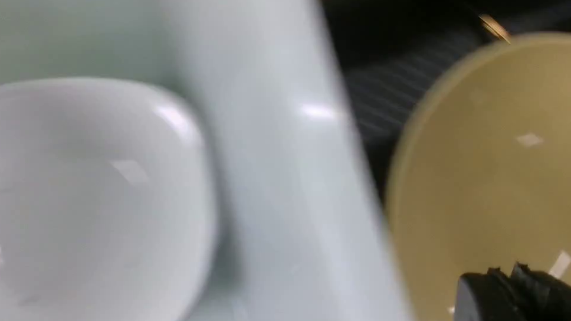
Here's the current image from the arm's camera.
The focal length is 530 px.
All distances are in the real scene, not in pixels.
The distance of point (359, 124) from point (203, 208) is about 0.140 m.
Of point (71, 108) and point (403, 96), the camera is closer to point (71, 108).
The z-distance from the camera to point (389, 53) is 0.384 m.
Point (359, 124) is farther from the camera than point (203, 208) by 0.093 m.
